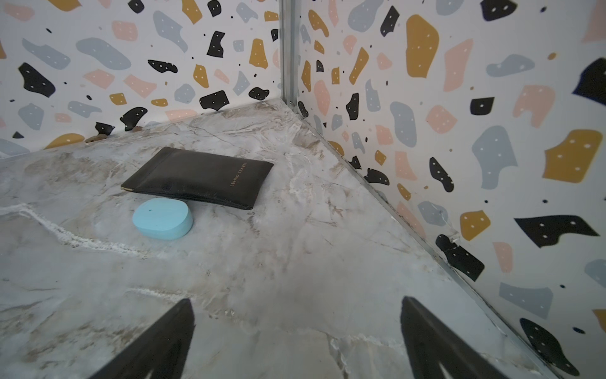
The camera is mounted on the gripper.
> Could you tell me how far to the left or right the black pouch is from the fingers? Give it in cm. Positive means left.
15.4
> Moving forward 10 centimeters along where it's aimed, does the hand stay short of the black pouch?
yes
